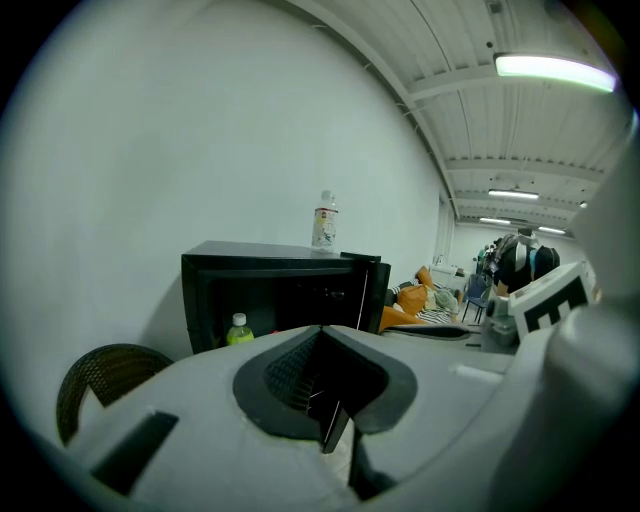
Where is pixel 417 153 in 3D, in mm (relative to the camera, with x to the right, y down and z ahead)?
(1303, -1347, 1624)

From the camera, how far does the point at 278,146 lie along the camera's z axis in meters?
0.58

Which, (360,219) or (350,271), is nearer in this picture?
(350,271)

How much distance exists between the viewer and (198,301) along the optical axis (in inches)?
6.98

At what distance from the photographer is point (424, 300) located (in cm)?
143.9

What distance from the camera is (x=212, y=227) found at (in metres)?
0.49

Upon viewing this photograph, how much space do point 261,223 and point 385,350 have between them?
632 mm

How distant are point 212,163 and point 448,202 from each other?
524.2cm

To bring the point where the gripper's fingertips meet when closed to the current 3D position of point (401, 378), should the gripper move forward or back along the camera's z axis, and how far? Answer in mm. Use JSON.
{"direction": "back", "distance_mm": 63}

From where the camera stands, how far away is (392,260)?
1.43 metres

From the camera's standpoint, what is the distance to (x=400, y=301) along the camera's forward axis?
135.9 centimetres

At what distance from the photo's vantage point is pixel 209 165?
43.6cm

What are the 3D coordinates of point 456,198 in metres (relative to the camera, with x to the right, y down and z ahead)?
(3.902, -1.574, 3.361)

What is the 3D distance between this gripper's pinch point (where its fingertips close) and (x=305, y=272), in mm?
174

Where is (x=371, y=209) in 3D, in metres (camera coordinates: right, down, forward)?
(0.377, -0.326, 1.077)

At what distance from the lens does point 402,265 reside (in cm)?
163.3

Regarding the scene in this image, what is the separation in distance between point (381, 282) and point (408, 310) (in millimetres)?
1315

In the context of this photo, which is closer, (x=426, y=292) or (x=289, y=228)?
(x=289, y=228)

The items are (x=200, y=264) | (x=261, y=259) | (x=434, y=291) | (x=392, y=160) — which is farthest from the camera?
(x=434, y=291)

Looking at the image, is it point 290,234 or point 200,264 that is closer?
point 200,264

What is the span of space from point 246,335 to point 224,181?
1.742 ft

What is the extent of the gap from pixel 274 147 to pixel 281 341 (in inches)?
29.08

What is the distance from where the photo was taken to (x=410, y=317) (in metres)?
1.12

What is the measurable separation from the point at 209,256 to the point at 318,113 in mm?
934

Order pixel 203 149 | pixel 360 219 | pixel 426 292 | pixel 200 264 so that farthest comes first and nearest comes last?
pixel 426 292 > pixel 360 219 > pixel 203 149 > pixel 200 264

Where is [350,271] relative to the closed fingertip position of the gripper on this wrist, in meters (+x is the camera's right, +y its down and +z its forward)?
(0.062, -0.010, 0.241)

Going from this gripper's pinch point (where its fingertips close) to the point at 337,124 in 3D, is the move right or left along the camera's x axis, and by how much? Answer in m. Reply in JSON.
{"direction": "right", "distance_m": 0.093}
